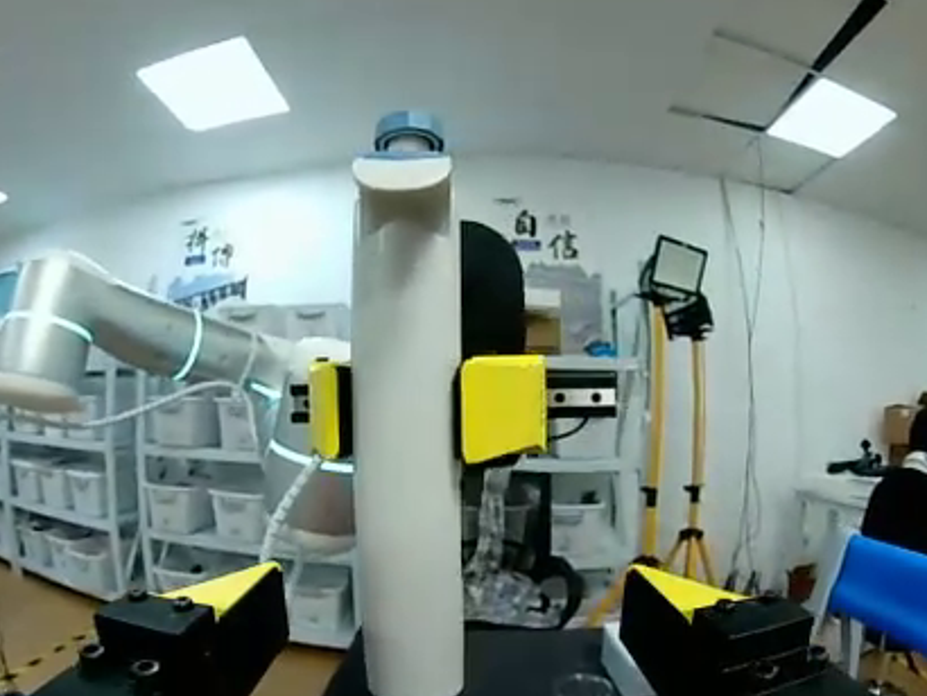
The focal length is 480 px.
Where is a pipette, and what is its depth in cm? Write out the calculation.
Pixel: (408, 511)
Edge pixels: (357, 526), (461, 526)
Apparent span = 461 − 357 = 104 px
Actual span ≈ 2.3 cm
Distance from the camera = focal length × actual span ÷ apparent span = 480 × 2.3 ÷ 104 = 10.6 cm
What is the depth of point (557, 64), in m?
1.646
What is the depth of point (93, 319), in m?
0.424
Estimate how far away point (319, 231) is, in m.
2.506
